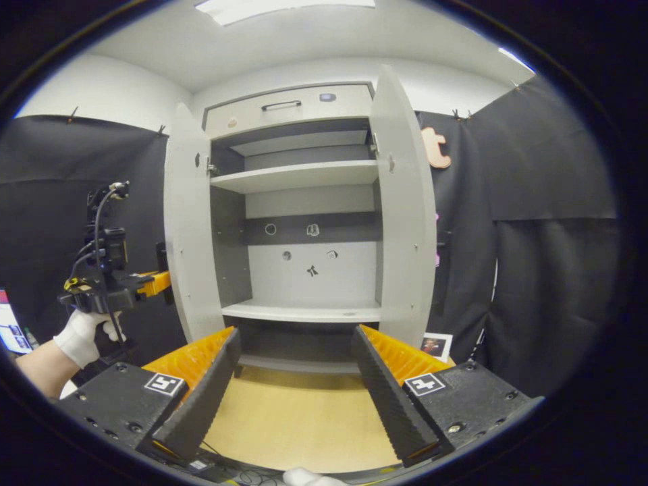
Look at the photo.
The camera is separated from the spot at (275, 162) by 78.6cm.
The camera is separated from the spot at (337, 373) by 60.2cm.
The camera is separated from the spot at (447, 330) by 102.4cm.
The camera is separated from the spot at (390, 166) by 39.5cm.
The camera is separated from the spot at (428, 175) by 24.8cm.
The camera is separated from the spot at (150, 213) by 86.6cm.
